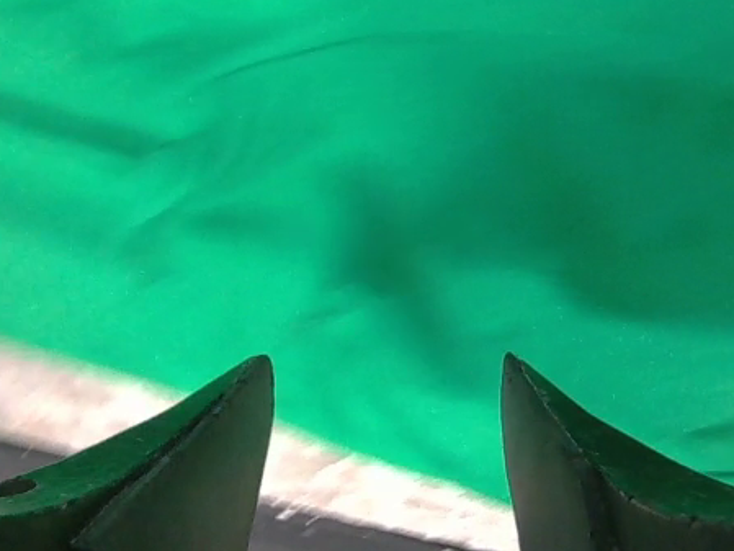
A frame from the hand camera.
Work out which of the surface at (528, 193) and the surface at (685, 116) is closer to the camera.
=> the surface at (685, 116)
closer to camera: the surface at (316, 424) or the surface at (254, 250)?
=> the surface at (254, 250)
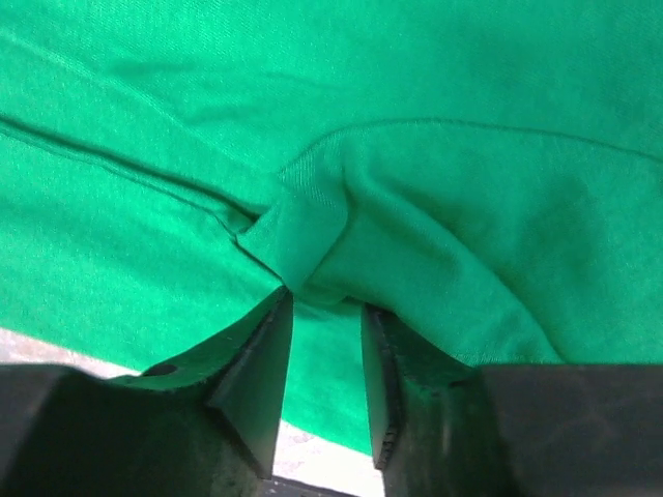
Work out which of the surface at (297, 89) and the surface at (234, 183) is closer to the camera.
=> the surface at (297, 89)
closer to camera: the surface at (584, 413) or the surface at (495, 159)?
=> the surface at (584, 413)
